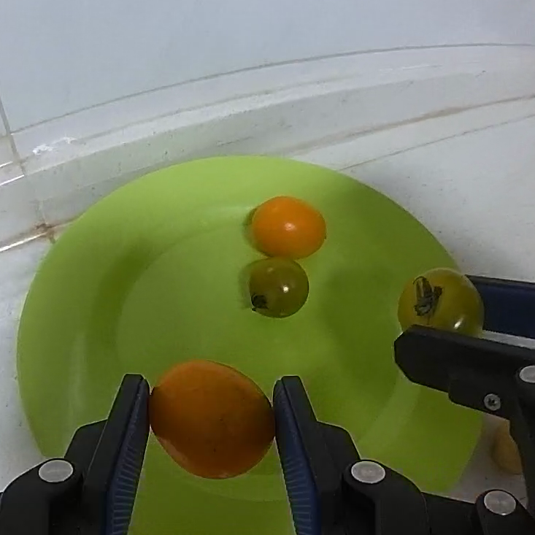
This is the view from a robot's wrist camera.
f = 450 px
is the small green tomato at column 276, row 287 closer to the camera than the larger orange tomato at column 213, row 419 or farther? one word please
farther
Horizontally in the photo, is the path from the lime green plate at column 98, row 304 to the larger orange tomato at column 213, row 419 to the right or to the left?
right
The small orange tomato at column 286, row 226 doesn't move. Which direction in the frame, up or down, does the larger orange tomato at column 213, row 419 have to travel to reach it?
up
